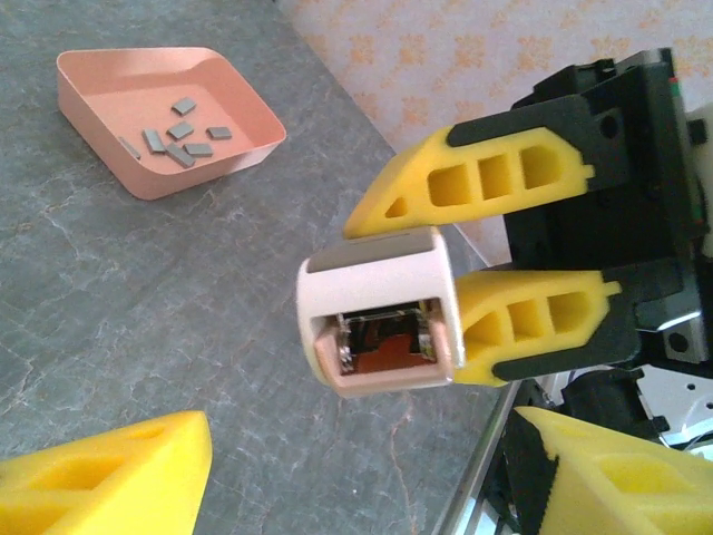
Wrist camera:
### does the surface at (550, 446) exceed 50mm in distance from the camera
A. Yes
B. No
A

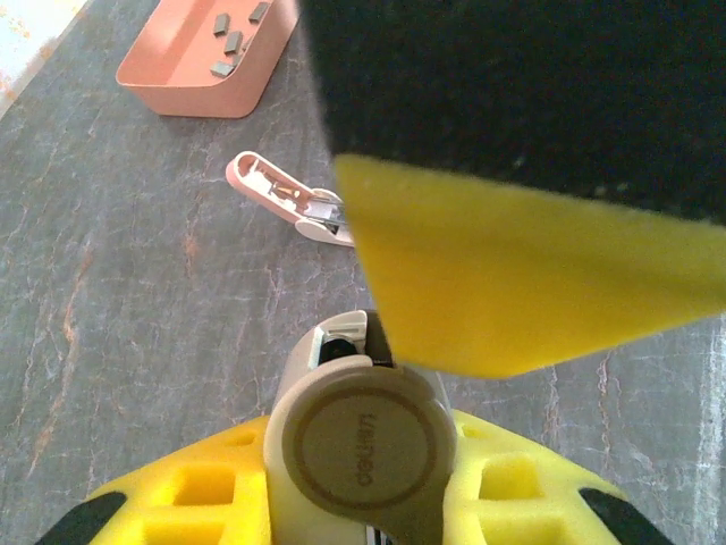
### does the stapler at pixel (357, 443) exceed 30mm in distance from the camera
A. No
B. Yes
B

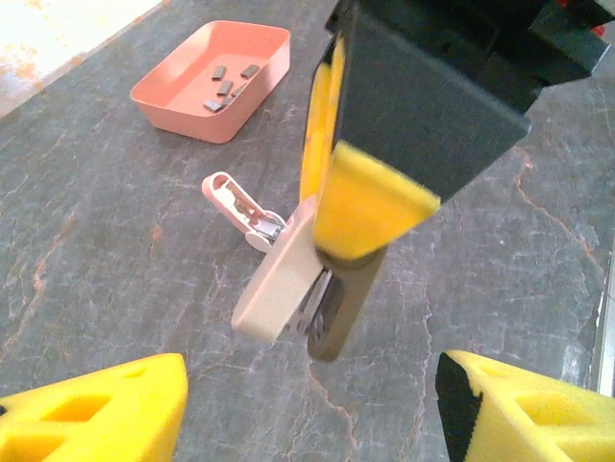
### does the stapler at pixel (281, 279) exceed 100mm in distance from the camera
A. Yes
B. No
A

